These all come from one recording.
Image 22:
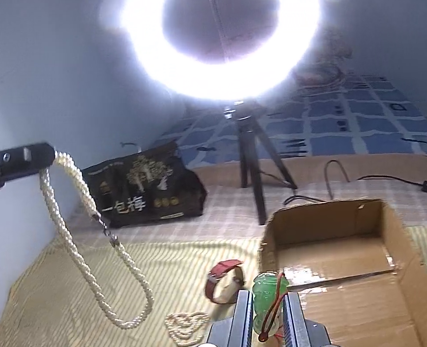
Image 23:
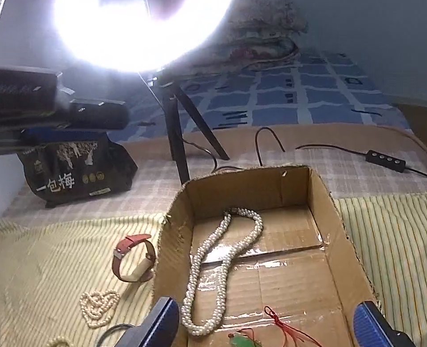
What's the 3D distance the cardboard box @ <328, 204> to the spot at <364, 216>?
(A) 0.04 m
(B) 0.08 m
(B) 0.08 m

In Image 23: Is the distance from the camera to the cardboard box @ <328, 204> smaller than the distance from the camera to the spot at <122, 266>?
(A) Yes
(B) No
(A) Yes

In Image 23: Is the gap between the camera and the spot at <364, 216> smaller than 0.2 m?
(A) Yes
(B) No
(B) No

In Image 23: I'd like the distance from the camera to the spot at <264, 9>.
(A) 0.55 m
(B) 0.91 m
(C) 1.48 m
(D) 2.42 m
(B) 0.91 m

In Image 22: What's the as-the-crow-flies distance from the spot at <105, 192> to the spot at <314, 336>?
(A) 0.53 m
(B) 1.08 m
(A) 0.53 m

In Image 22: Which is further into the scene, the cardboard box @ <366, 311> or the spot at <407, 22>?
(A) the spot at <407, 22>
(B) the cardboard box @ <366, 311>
(A) the spot at <407, 22>

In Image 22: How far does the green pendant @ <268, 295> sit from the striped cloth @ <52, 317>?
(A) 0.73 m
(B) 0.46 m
(B) 0.46 m

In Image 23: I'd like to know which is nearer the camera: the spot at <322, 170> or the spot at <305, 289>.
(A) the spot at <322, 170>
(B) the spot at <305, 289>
(B) the spot at <305, 289>

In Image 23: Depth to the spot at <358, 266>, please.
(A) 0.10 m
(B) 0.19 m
(B) 0.19 m

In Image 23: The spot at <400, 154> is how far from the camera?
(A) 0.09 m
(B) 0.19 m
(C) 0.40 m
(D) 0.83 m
(C) 0.40 m

